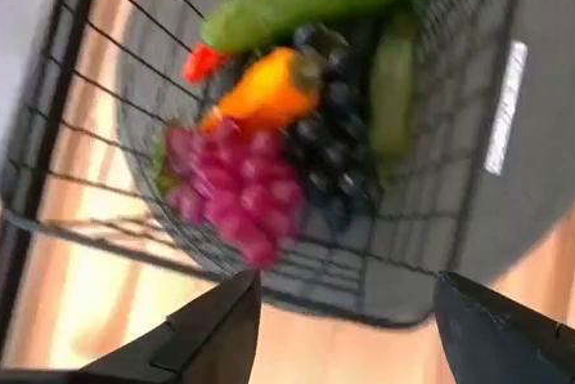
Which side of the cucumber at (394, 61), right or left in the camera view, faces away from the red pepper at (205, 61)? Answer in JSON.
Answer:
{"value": "right"}
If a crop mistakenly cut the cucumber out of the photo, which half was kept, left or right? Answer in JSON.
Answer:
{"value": "left"}
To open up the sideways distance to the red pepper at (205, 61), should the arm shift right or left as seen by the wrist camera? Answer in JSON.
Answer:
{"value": "right"}
